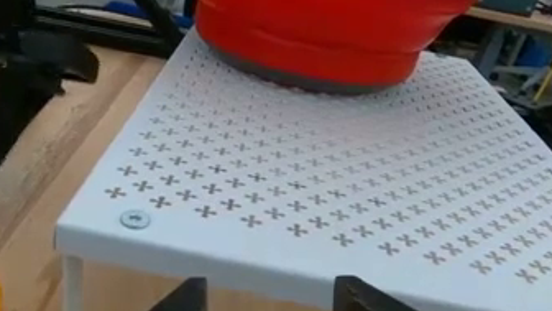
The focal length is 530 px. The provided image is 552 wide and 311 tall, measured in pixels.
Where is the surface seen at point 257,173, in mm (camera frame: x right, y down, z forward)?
(-8, 7, 208)

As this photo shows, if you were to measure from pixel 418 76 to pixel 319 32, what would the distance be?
4.57 inches

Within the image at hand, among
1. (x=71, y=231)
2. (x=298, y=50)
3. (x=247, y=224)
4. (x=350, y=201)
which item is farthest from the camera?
(x=298, y=50)

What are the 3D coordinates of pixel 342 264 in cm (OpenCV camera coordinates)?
(2.0, 3.4, 16.8)

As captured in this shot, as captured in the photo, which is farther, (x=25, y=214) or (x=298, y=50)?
(x=25, y=214)

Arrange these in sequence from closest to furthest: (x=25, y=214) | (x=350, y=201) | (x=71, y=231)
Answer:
(x=71, y=231), (x=350, y=201), (x=25, y=214)

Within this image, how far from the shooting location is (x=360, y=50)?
0.282 m

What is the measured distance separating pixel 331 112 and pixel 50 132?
0.310 metres

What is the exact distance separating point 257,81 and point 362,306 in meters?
0.222

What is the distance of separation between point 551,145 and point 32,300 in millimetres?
635

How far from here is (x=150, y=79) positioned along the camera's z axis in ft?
2.116

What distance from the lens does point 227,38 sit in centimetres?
29.9

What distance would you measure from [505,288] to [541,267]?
2.4 cm

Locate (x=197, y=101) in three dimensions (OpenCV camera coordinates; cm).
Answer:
(-3.8, -2.6, 26.0)

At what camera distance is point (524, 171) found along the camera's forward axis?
0.859 feet

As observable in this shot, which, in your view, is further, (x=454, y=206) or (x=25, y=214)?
(x=25, y=214)

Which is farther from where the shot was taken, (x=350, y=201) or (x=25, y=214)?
(x=25, y=214)

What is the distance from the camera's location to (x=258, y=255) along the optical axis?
0.163 metres

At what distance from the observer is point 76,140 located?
0.478m

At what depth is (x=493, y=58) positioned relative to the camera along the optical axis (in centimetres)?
252.7

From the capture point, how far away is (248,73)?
0.306m

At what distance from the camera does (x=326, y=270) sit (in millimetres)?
163

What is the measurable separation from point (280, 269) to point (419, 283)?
44 mm
